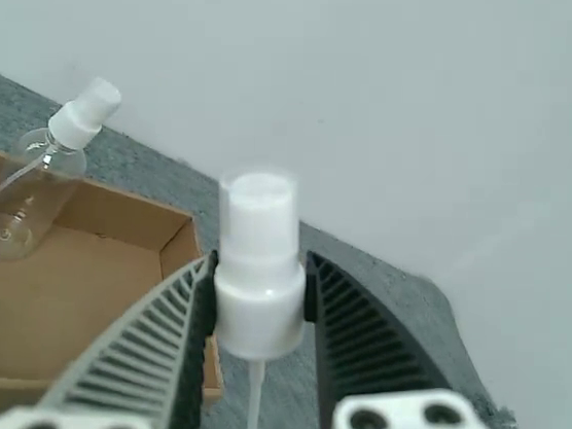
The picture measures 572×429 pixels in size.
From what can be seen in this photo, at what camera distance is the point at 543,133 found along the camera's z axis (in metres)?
0.704

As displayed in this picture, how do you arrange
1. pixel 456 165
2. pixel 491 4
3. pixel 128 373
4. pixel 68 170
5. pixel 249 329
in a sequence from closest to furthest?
pixel 128 373 < pixel 249 329 < pixel 68 170 < pixel 491 4 < pixel 456 165

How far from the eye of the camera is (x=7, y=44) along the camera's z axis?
0.463 metres

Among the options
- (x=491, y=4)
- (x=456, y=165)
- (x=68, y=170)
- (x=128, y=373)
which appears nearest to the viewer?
(x=128, y=373)

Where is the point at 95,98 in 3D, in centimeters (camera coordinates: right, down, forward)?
(-11.2, -6.8, 27.4)

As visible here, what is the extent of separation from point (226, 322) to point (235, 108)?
0.486m

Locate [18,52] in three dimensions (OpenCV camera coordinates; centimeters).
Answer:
(-27.2, -16.4, 47.0)

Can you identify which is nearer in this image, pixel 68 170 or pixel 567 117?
pixel 68 170

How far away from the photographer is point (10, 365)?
12.03 inches

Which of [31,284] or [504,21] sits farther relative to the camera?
[504,21]

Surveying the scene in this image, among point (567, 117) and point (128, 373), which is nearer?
point (128, 373)

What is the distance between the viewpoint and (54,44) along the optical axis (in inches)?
18.74

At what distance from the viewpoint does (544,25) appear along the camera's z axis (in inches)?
22.15

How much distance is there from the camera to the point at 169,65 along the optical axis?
0.520 meters

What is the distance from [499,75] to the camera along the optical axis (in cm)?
61.1

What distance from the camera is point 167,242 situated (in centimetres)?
44.0

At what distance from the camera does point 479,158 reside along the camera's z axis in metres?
0.727

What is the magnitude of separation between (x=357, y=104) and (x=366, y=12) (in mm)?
124

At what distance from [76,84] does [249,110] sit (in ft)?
0.653

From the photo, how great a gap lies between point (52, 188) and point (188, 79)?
0.874 feet

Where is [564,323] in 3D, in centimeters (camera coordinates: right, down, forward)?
(41.7, 16.3, 71.6)

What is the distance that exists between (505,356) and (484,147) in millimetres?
335

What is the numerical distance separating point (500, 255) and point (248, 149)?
1.663ft
